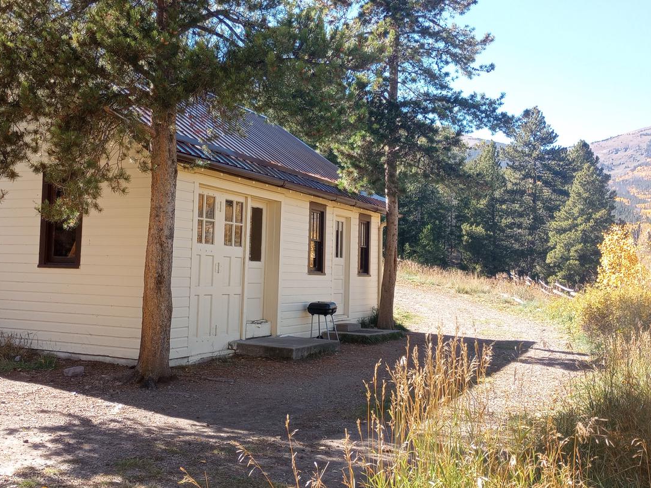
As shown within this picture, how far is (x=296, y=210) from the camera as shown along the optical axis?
1177cm

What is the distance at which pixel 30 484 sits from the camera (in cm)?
390

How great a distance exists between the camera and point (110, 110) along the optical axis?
6669 millimetres

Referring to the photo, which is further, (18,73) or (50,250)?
(50,250)

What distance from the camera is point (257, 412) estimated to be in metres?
6.43

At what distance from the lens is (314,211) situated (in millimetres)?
12593

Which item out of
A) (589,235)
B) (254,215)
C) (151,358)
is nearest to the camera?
(151,358)

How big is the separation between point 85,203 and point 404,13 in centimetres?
897

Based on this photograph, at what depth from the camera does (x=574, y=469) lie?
135 inches

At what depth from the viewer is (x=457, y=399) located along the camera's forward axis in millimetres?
3760

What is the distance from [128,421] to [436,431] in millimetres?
3448

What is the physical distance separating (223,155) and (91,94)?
367cm

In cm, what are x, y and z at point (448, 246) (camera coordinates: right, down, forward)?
(980, 17, 4949)

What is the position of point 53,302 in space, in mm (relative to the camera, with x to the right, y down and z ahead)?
(-4098, 888, 8948)

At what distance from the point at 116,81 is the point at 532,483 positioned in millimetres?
5447

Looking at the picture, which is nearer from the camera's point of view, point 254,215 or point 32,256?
point 32,256

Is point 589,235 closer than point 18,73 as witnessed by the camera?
No

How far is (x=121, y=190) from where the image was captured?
7366 millimetres

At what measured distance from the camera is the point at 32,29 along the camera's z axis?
20.6ft

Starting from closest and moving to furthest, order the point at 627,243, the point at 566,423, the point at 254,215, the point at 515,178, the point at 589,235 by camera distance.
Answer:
1. the point at 566,423
2. the point at 254,215
3. the point at 627,243
4. the point at 589,235
5. the point at 515,178

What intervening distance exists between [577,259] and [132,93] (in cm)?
4046

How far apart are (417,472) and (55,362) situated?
6.66 metres

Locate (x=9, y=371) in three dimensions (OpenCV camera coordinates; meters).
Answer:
(-4.22, 1.71, 7.88)
